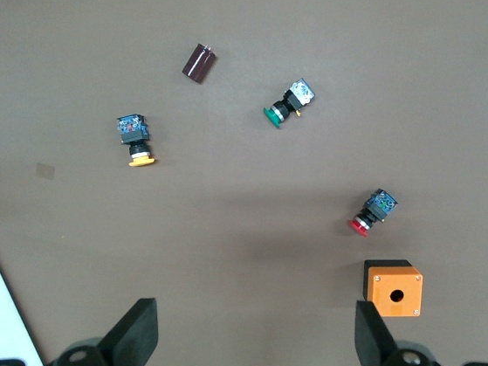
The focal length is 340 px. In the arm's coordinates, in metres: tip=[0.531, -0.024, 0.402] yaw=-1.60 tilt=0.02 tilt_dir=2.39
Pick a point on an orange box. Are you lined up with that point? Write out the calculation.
Orange box: at (393, 284)
Spot straight below the gripper: (276, 188)
Offset right in the picture ~ 0.181 m
Offset up in the picture ~ -0.146 m
Picture right, in the arm's axes = (cos(yaw), sin(yaw)) = (cos(-1.60), sin(-1.60)) = (-0.029, -1.000)
Picture up, in the arm's axes = (-sin(yaw), cos(yaw)) = (1.000, -0.029)
Move = offset right * picture right + offset up * picture up = 0.181 * (-0.029, -1.000) + (-0.146) * (1.000, -0.029) = (-0.151, -0.177) m
Target = tip + move = (0.531, -0.024) + (-0.151, -0.177) = (0.380, -0.201) m
Length of the move = sqrt((-0.151)**2 + (-0.177)**2) = 0.233 m
Lined up (within 0.02 m)? 0.233 >= 0.02, so no
